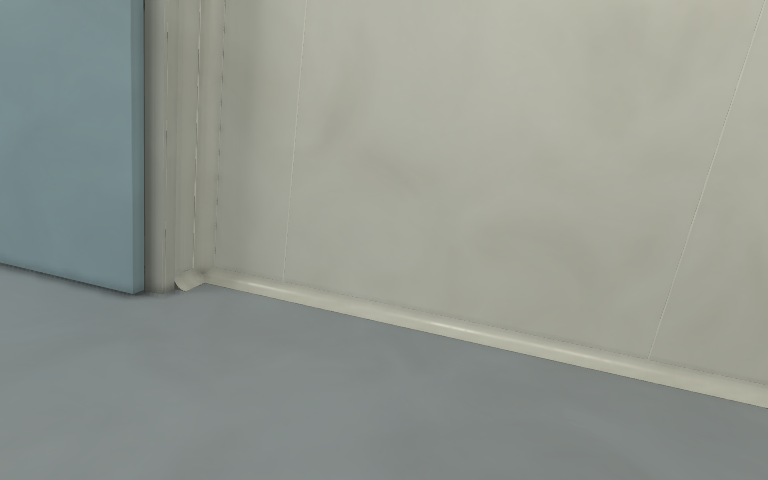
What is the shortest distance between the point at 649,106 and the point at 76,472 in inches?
54.86

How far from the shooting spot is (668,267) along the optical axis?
40.26 inches

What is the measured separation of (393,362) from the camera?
37.80 inches

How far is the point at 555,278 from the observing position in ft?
3.58

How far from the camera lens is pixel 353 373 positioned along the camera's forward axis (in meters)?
0.89

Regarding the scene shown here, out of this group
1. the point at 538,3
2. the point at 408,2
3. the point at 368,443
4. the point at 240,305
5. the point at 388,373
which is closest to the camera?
the point at 368,443

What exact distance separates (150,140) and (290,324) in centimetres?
66.3

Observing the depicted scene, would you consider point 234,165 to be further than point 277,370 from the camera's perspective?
Yes

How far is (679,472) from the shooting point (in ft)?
2.36

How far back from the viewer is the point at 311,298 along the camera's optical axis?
125.1cm

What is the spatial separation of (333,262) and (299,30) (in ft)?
2.34

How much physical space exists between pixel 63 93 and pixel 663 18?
1592mm

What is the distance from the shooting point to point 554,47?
3.216ft

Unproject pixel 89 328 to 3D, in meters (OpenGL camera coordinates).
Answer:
(-0.727, -0.219, -0.918)

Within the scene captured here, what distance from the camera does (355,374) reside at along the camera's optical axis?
34.84 inches

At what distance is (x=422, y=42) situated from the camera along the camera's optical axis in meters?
1.04

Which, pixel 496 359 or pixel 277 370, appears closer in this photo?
pixel 277 370

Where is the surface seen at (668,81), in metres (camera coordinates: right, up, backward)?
(0.722, 0.402, -0.943)

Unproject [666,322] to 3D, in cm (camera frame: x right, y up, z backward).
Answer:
(79.8, -23.3, -105.0)

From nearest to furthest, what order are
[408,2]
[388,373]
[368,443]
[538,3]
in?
[368,443] → [388,373] → [538,3] → [408,2]

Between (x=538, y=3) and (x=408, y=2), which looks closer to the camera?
(x=538, y=3)

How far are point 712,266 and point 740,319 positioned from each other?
0.17m

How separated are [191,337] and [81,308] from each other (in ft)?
1.12
